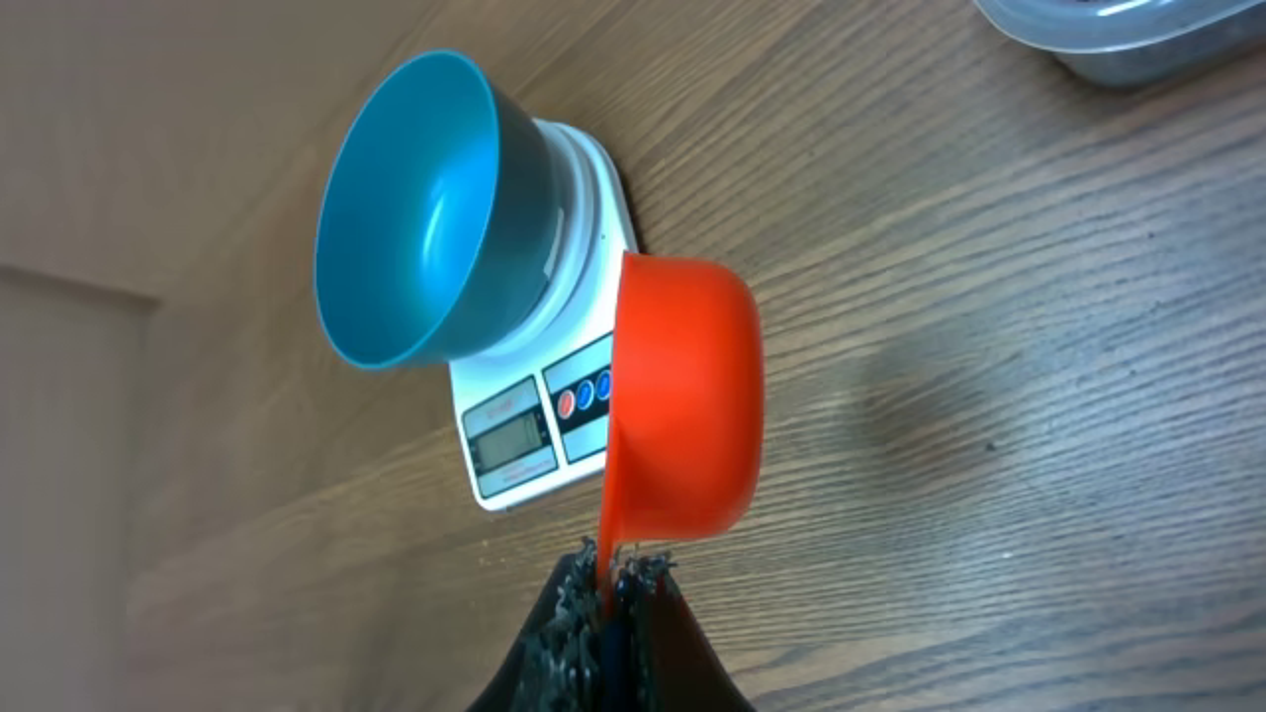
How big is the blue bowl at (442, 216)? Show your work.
Actual size ≈ 15.8 cm
Edges: (437, 52), (437, 360)
Size in pixels = 360 - 52 = 308 px
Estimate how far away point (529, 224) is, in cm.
30.3
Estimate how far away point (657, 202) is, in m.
0.35
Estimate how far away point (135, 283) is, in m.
0.85
